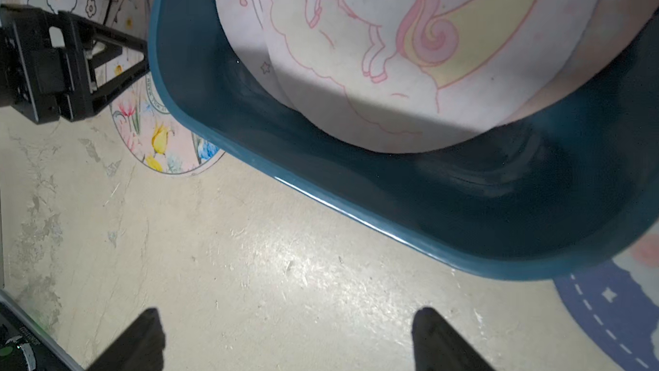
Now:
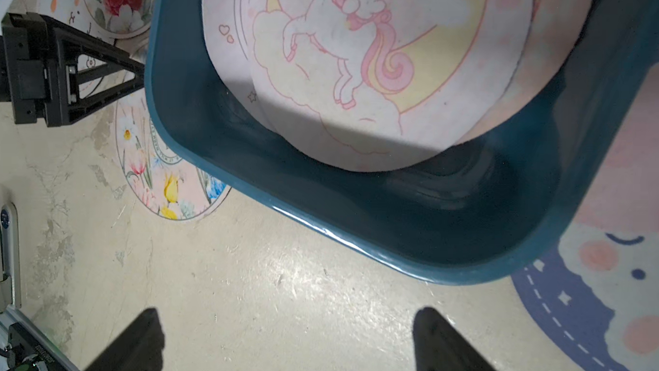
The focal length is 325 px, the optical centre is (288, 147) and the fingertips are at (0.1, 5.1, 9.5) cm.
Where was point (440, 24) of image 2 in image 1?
out of view
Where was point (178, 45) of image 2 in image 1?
[185, 7]
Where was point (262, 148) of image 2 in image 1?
[277, 125]
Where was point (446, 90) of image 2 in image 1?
[495, 64]
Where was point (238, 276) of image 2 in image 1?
[243, 261]
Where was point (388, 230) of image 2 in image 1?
[418, 217]
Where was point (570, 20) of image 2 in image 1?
out of view
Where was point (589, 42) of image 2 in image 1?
out of view
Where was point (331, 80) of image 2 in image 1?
[360, 50]
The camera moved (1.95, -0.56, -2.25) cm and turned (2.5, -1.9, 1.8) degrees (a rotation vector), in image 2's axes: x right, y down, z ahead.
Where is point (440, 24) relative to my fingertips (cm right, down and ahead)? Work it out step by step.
Match in image 1: out of view, so can't triangulate
Depth by eye ≈ 18.5 cm
Right of the camera ≈ 8.7 cm
Down from the camera ≈ -6.5 cm
Offset = (right, down, depth) − fingertips = (8.7, -6.5, 18.5) − (0.1, 5.1, 9.5) = (8.6, -11.6, 9.0) cm
Would the fingertips close on that exact spot? no
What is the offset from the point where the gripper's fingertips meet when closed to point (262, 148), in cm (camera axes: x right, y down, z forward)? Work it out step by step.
Match in image 1: (277, 125)
Lens distortion: small
Corrected for the turn = (277, 125) rotated by (-2.5, 1.9, -1.8) degrees = (287, 139)
Disparity in x = 287 − 262 = 25 px
Pixels from centre = 287 − 288 = -1 px
Depth = (focal length × move right − pixels from centre × move ahead) ÷ disparity = (325 × 1.95 − (-1) × (-2.25)) ÷ 25 = (633.75 − 2.25) ÷ 25 = 631.5 ÷ 25 = 25.3 cm
Right of the camera = (x − centre x) × depth ÷ focal length = (262 − 288) × 25.3 ÷ 325 = -2.0 cm
Down from the camera = (y − centre y) × depth ÷ focal length = (148 − 147) × 25.3 ÷ 325 = 0.1 cm
Offset = (right, down, depth) − fingertips = (-2.0, 0.1, 25.3) − (0.1, 5.1, 9.5) = (-2.1, -5.0, 15.8) cm
Would the fingertips close on that exact spot? no
